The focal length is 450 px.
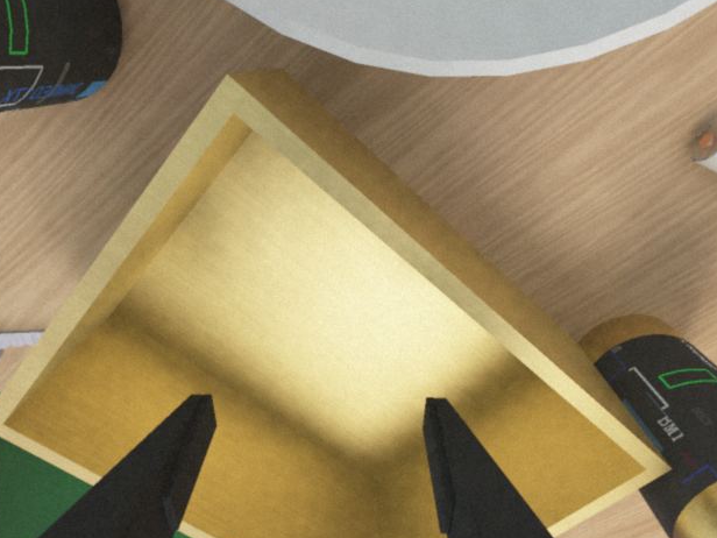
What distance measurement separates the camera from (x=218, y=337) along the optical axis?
19.3 cm

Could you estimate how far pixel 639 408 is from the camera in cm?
15.5

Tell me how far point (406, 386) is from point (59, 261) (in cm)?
15.6

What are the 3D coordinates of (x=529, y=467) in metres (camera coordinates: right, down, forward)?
(0.064, 0.074, 0.168)

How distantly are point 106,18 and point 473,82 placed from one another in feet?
0.379

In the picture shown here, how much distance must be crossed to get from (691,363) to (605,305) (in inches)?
1.46

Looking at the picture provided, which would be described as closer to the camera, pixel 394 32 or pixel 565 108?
pixel 394 32

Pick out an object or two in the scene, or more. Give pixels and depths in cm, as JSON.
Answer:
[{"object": "key", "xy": [5, 340], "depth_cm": 19.5}, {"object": "bin", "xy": [313, 345], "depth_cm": 19.4}]

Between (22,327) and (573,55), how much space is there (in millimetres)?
228

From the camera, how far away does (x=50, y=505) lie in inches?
49.75

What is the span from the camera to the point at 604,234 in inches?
6.88

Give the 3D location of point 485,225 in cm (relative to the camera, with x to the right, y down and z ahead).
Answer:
(4.9, -1.7, 17.3)

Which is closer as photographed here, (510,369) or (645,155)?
(645,155)

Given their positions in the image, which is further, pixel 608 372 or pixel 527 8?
pixel 608 372

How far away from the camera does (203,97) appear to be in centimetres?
15.4

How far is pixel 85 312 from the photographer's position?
0.114m

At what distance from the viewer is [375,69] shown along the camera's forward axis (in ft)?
0.493

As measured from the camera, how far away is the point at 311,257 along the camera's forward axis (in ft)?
0.579
